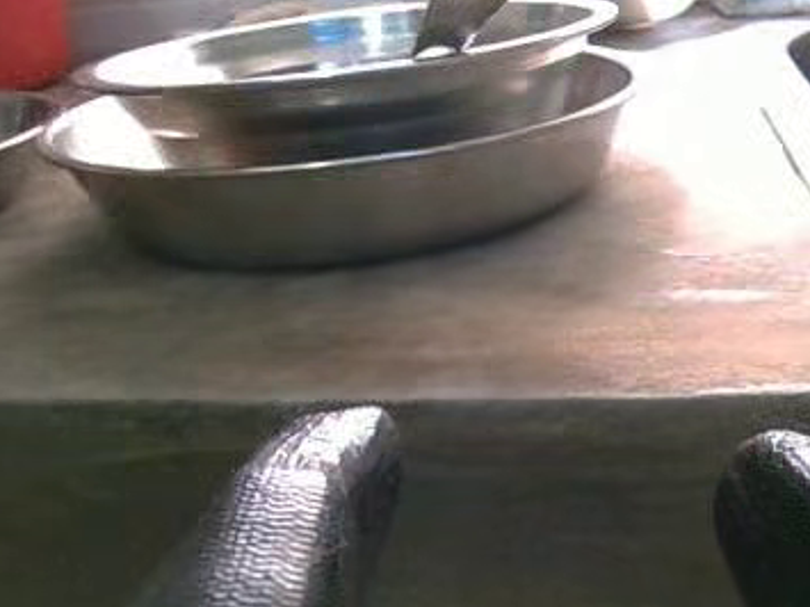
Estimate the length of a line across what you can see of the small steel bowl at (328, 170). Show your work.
True size ≈ 14.6 cm
Edges: (90, 193), (610, 143)
Apparent size = √((610 - 90)² + (193 - 143)²) = 522 px
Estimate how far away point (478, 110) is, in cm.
24.0
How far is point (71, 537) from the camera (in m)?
0.213
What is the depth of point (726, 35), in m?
0.547
